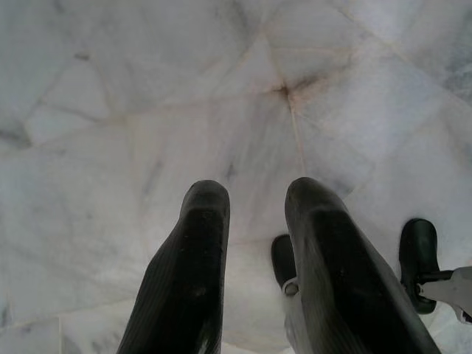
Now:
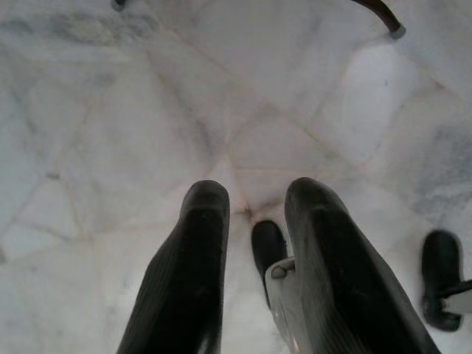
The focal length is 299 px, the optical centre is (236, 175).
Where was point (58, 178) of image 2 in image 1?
[88, 58]
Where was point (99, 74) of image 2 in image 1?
out of view
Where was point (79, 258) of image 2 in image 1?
[110, 140]
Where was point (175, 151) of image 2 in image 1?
[211, 31]
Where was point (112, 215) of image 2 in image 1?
[145, 95]
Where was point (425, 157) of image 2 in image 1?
[458, 36]
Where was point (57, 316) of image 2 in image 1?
[87, 199]
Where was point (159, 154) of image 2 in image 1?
[195, 34]
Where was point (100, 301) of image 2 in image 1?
[133, 183]
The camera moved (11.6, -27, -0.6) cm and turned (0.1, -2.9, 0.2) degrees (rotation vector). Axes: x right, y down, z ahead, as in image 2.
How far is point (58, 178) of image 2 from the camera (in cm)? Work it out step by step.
In image 1: (88, 58)
Lens distortion: small
Corrected for the turn = (88, 58) rotated by (-0.1, 2.9, -0.2) degrees = (106, 62)
Disparity in y = 62 − 178 = -116 px
Pixels from centre = 62 − 175 = -113 px
Depth = (focal length × move down − pixels from centre × move ahead) / disparity = (299 × (-27) − (-113) × (-0.6)) / (-116) = (-8073 − 67.8) / (-116) = -8140.8 / (-116) = 70.2 cm
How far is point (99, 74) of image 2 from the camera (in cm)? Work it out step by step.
In image 1: out of view, so can't triangulate
Estimated depth ≈ 71.0 cm
